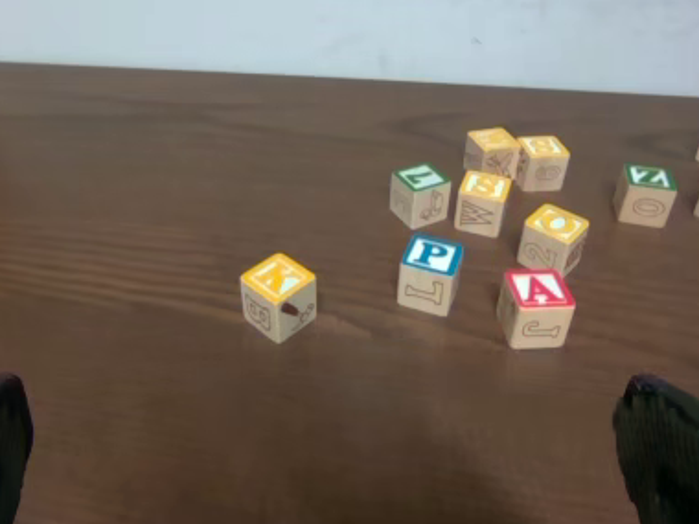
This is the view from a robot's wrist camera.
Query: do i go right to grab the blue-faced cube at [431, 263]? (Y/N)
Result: Y
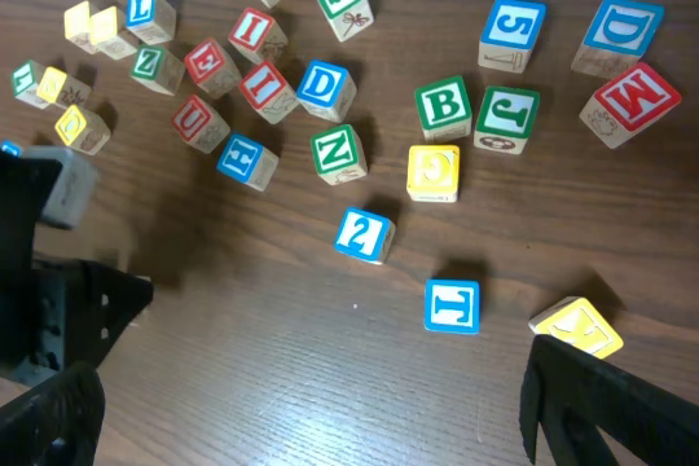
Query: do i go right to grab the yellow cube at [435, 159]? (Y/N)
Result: Y
